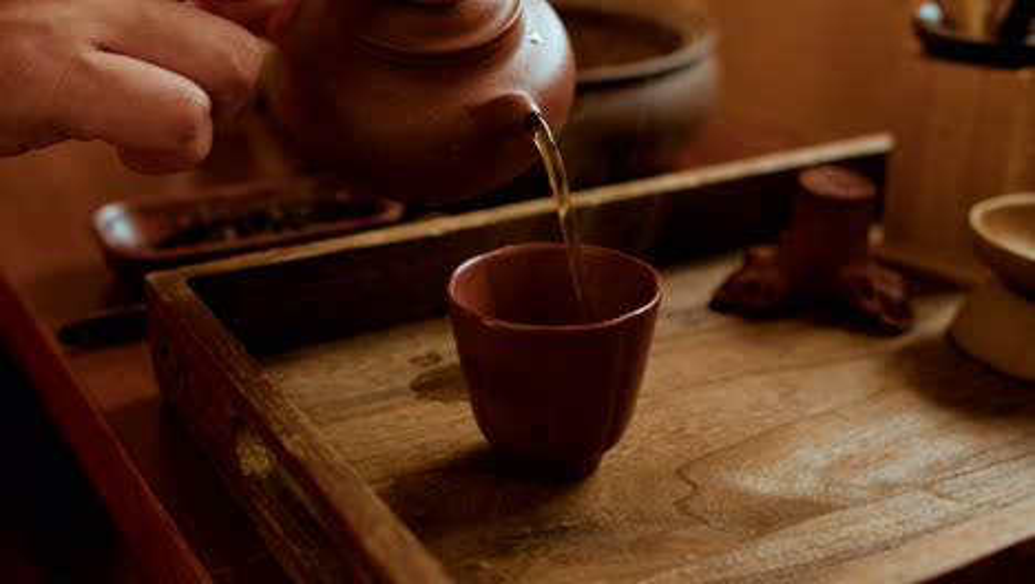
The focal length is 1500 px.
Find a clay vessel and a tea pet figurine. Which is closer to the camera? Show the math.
Clay vessel: at (553, 352), depth ≈ 40.0 cm
Tea pet figurine: at (823, 257), depth ≈ 53.7 cm
Compare the depths: 40.0 < 53.7
Closer: clay vessel
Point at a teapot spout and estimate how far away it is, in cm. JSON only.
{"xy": [507, 113], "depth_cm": 40.8}
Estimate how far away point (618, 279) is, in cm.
43.9
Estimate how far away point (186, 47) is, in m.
0.405
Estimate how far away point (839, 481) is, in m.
0.437
